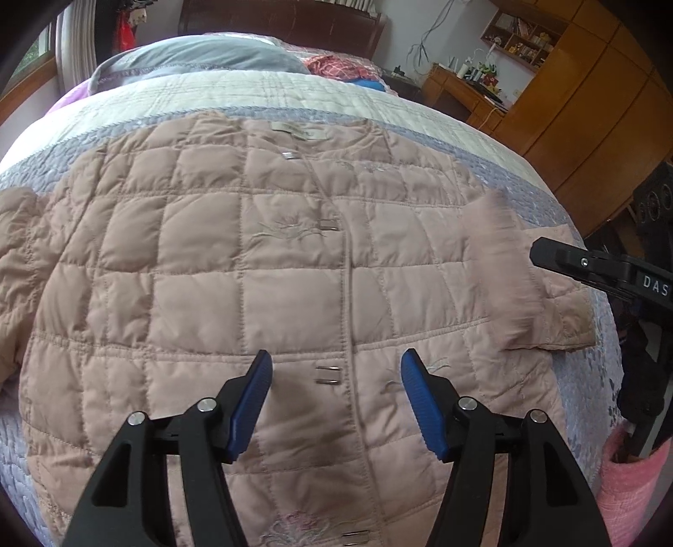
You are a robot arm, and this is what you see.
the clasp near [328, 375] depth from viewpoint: 14 centimetres.
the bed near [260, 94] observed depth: 29 centimetres.
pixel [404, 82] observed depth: 186 centimetres.
